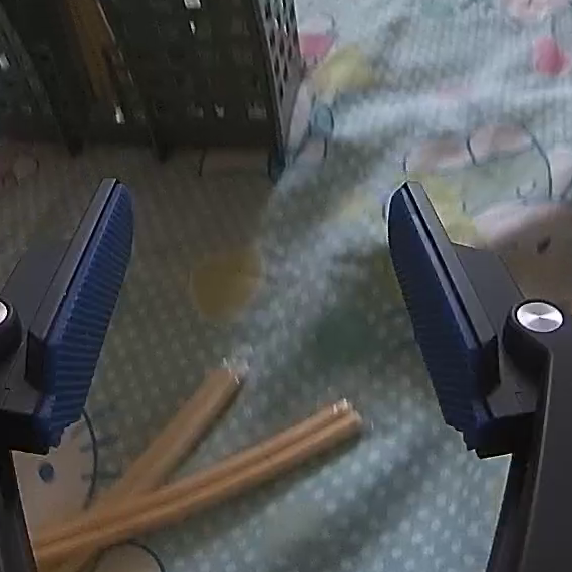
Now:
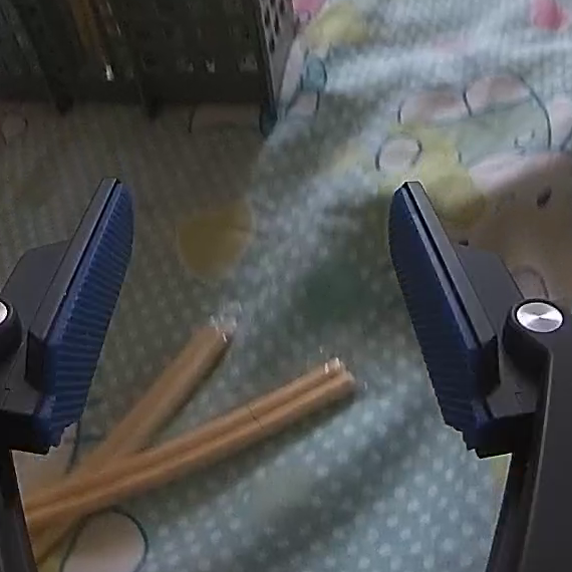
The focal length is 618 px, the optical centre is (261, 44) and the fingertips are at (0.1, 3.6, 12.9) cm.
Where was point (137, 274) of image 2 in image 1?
[150, 315]
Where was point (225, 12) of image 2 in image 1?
[235, 63]
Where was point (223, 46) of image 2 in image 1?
[232, 95]
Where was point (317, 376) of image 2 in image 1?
[326, 416]
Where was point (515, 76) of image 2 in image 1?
[517, 124]
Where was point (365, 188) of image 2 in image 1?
[372, 237]
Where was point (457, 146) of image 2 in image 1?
[461, 194]
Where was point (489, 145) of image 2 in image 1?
[492, 194]
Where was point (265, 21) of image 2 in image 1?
[274, 70]
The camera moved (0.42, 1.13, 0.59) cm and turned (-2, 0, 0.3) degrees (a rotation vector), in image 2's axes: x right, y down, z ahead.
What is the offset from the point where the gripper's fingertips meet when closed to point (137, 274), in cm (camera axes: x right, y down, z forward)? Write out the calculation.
In image 1: (150, 315)
Lens distortion: too large to triangulate
Depth by eye ~ 21.0 cm
Right of the camera ~ -4.5 cm
Down from the camera ~ 8.3 cm
From the fingertips = (right, down, depth) - fingertips = (-4.5, 8.3, 21.0) - (0.1, 3.6, 12.9) = (-4.6, 4.7, 8.1) cm
Between the fingers? no
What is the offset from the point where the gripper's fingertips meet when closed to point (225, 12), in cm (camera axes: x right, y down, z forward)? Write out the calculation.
In image 1: (235, 63)
Lens distortion: small
Without the rotation = (235, 63) rotated by (2, 0, -0.3) degrees = (235, 42)
Parallax in y = 42 - 12 = 30 px
Pixels from centre = 42 - 44 = -2 px
Depth = (focal length * move down - pixels from centre * move ahead) / parallax = (618 * 1.13 - (-2) * 0.59) / 30 = (698.34 - (-1.18)) / 30 = 699.52 / 30 = 23.3 cm
Right of the camera = (x - centre x) * depth / focal length = (225 - 261) * 23.3 / 618 = -1.4 cm
Down from the camera = (y - centre y) * depth / focal length = (12 - 44) * 23.3 / 618 = -1.2 cm
From the fingertips = (right, down, depth) - fingertips = (-1.4, -1.2, 23.3) - (0.1, 3.6, 12.9) = (-1.5, -4.8, 10.4) cm
Between the fingers? no
